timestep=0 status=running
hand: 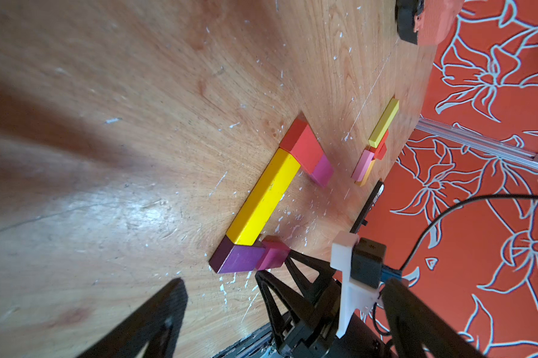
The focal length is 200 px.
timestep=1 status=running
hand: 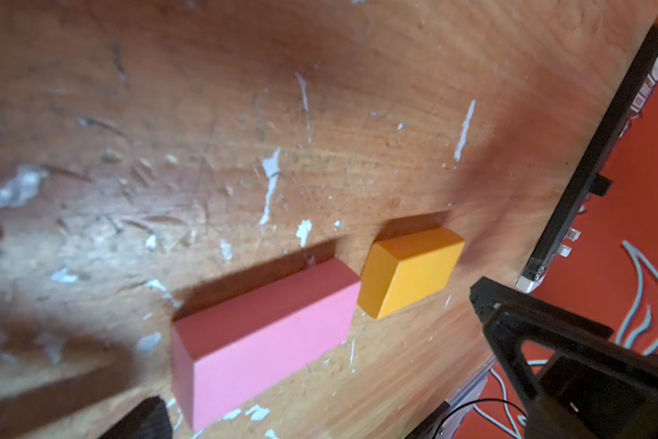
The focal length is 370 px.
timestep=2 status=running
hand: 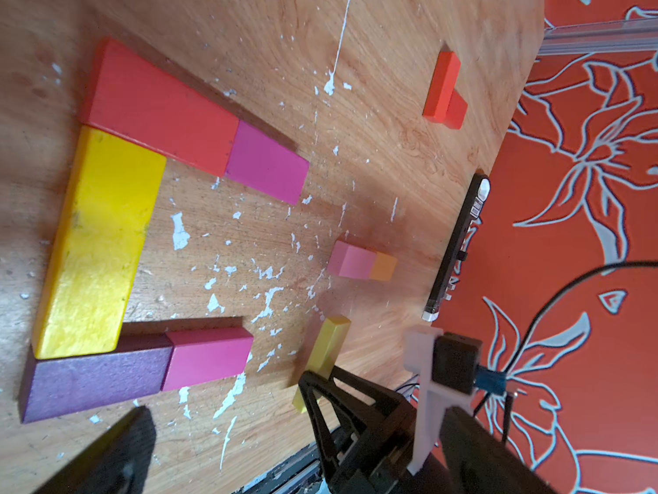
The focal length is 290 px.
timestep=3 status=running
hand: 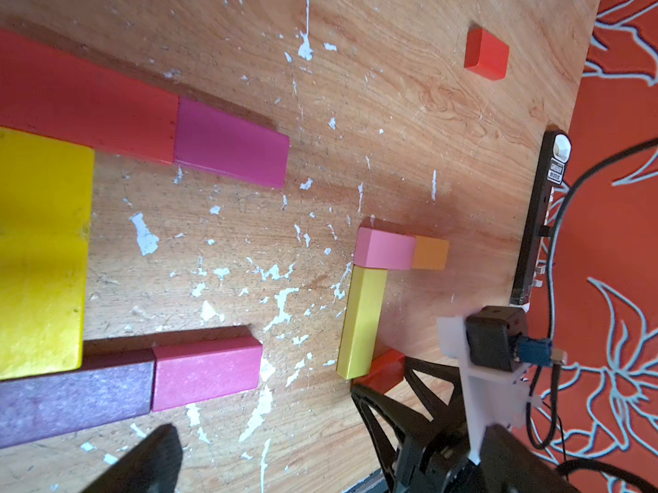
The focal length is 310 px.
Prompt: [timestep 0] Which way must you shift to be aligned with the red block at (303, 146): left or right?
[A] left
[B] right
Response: [B] right

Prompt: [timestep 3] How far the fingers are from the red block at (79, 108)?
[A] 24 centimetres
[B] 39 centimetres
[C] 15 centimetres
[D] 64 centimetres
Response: [C] 15 centimetres

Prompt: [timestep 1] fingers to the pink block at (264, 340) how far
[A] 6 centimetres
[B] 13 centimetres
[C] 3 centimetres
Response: [C] 3 centimetres

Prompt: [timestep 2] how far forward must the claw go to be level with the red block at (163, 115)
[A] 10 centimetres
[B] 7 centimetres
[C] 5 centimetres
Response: [B] 7 centimetres

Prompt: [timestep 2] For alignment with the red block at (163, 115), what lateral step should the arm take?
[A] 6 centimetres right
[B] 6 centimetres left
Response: [B] 6 centimetres left

